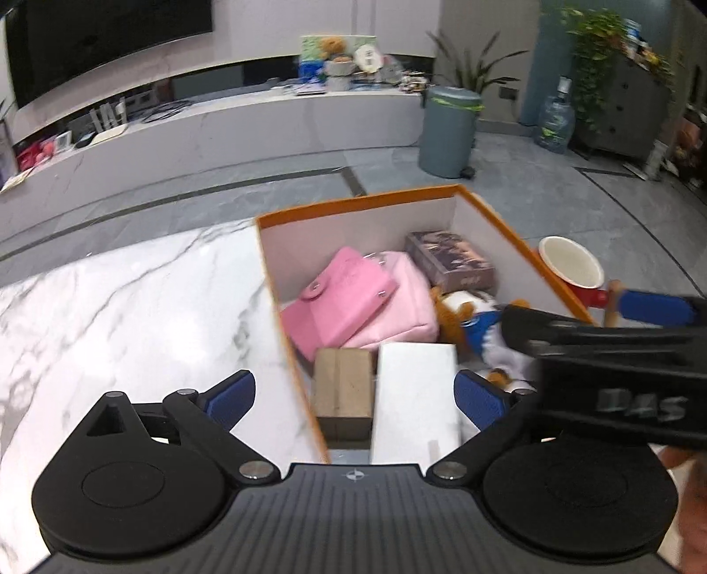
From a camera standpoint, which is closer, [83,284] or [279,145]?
[83,284]

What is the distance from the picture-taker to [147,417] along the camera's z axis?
0.083 meters

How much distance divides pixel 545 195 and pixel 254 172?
51.64 inches

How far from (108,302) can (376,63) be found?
60.82 inches

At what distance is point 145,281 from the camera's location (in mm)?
346

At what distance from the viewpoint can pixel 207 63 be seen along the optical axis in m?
1.130

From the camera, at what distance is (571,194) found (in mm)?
1368

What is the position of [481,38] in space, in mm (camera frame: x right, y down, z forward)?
(673, -1438, 1304)

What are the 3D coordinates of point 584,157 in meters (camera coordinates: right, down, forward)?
(1.603, -1.020, 1.797)

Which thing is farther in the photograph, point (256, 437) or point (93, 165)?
point (93, 165)

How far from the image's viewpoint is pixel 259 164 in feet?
4.437

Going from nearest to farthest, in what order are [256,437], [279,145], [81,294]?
[256,437], [81,294], [279,145]

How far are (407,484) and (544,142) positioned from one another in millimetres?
2348

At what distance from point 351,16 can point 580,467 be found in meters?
1.749

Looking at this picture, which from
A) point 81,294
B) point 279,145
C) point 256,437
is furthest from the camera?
point 279,145

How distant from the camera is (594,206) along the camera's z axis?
52.15 inches

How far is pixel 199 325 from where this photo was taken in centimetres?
30.9

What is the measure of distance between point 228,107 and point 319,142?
1.462ft

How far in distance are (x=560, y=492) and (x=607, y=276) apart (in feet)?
4.231

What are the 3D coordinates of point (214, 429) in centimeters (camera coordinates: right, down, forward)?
(-3.7, 3.3, 7.6)

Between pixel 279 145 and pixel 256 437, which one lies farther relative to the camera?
pixel 279 145

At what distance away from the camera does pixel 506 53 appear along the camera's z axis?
1380mm

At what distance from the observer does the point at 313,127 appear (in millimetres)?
1329
